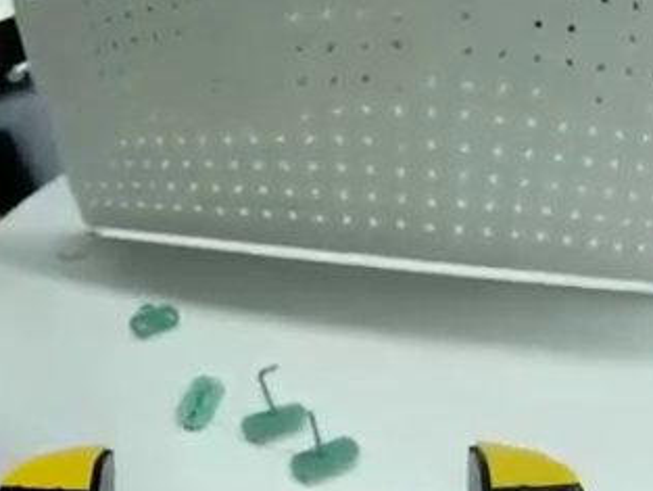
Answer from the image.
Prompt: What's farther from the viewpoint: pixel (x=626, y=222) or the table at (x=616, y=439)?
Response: It would be pixel (x=626, y=222).

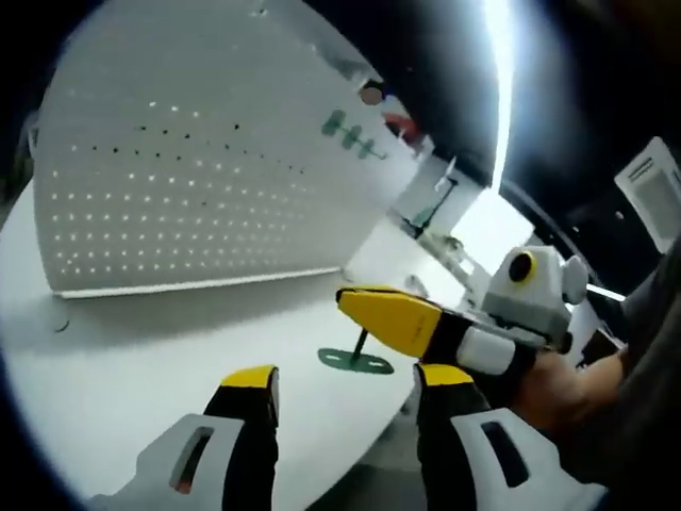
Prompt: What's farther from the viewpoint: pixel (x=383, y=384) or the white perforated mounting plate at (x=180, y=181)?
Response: It would be pixel (x=383, y=384).

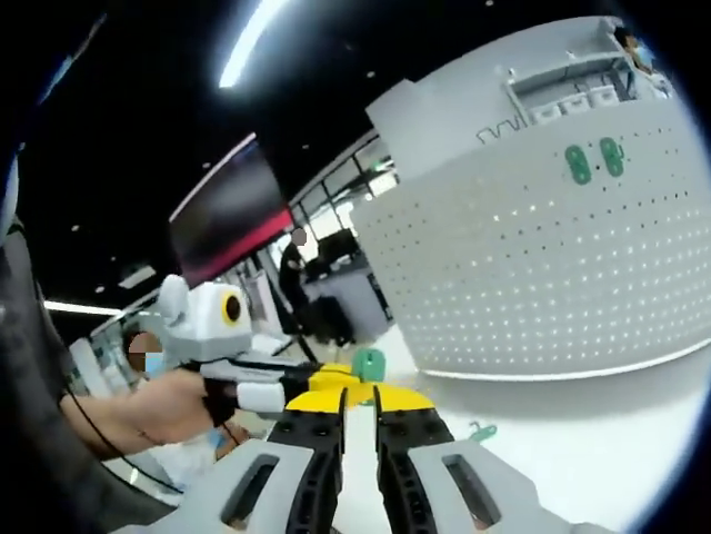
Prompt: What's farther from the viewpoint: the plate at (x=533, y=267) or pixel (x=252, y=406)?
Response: It would be the plate at (x=533, y=267).

